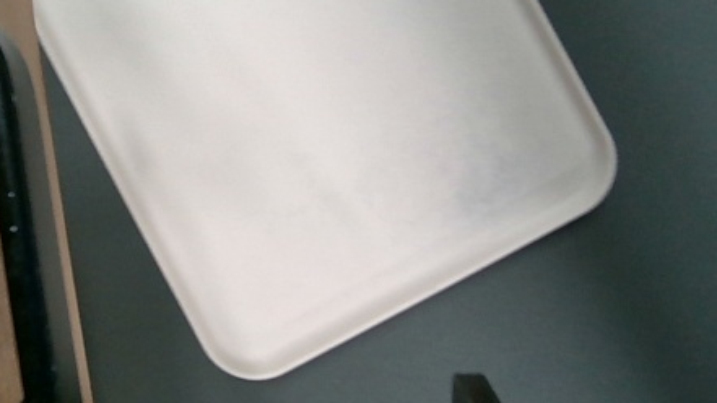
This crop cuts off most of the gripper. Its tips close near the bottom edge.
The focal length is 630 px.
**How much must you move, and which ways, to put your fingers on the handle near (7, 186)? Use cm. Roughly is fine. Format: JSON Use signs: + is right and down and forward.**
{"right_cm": -5, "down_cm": -5, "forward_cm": -3}

